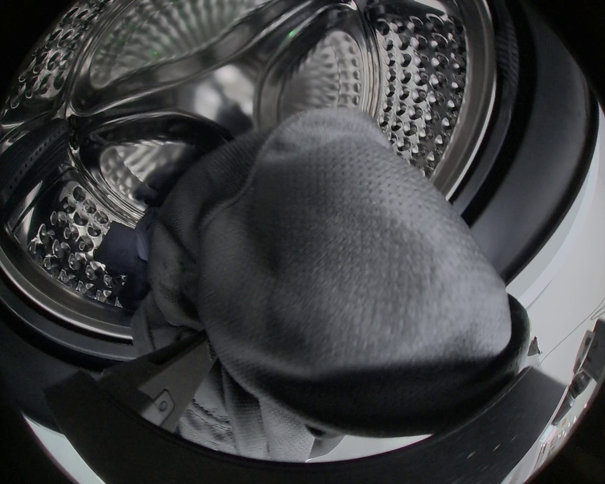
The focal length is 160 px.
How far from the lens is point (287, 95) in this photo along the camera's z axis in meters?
0.185

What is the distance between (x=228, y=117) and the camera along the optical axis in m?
0.173

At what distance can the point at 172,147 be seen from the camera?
17.9 centimetres

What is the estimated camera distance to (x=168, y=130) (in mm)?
153

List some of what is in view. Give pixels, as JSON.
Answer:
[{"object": "steel drum", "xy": [403, 75]}]

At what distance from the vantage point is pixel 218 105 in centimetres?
15.7

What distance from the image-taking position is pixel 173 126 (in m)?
0.151

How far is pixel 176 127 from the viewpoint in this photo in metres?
0.153
